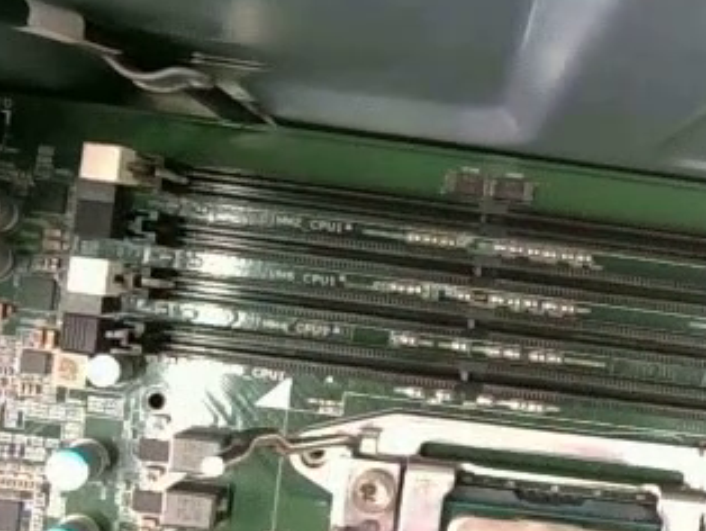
Check the photo: how much farther is the point at (241, 300) than the point at (394, 37)? No need to be exact. Write numbers in words.

five centimetres

How far does the camera sit from the point at (444, 264)? No need to be exact. Write numbers in words.

eighteen centimetres

How far back from the lens is the point at (1, 111)? No need to be exact. Write numbers in words.

nineteen centimetres

Say which is more distant from the camera: the point at (450, 28) or the point at (149, 280).

the point at (149, 280)

how far is the point at (444, 264) from the point at (241, 300) in real life
No need to be exact. Write numbers in words.

four centimetres

How far does the point at (243, 511) lie from the point of view of this shot? No need to be exact. Write numbers in words.

eighteen centimetres

